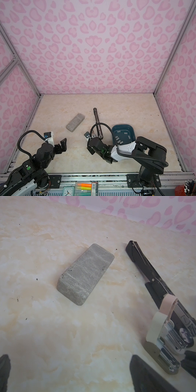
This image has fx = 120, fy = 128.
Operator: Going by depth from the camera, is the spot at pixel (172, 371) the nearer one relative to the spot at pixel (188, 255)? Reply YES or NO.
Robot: YES
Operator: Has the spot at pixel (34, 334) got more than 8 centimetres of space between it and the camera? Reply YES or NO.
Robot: YES
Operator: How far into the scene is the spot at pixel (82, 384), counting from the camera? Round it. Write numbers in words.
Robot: nineteen centimetres
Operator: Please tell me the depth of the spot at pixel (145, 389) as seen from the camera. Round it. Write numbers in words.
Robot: nine centimetres
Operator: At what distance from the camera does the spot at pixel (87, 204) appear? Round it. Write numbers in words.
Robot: fifty-two centimetres
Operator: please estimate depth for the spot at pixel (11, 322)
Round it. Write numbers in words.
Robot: eighteen centimetres
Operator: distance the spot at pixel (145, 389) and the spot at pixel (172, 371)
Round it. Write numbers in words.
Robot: twenty centimetres
